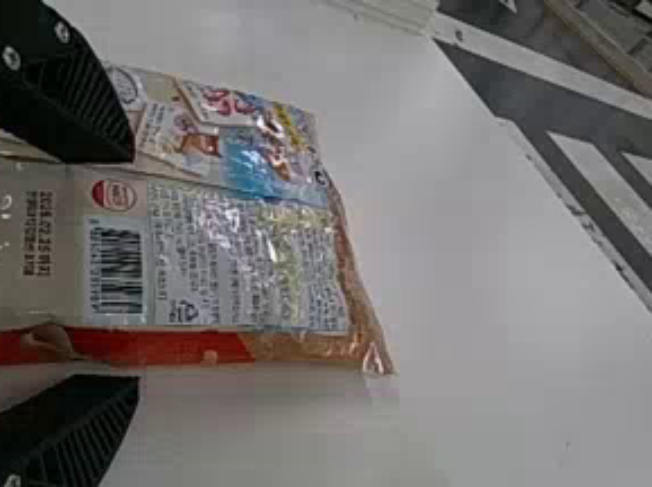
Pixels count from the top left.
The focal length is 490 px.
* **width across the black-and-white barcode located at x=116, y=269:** 1.8 centimeters.
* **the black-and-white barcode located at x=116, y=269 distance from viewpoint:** 16.9 centimeters.
